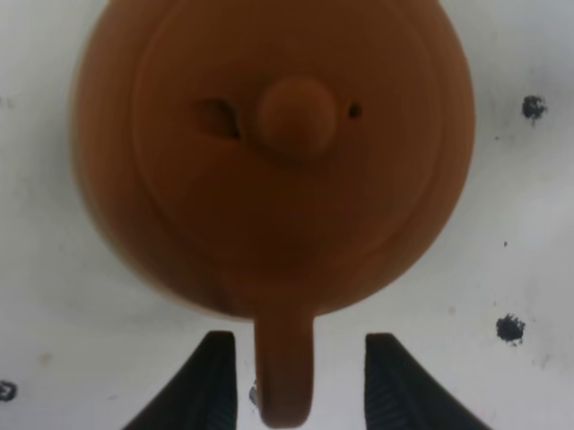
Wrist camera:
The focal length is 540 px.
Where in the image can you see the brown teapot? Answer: column 268, row 152
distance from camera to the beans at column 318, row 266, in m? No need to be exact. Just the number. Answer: not found
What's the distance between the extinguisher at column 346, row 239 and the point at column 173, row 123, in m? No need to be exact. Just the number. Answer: no extinguisher in view
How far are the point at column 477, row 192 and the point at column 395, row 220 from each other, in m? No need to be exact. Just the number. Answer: 0.08
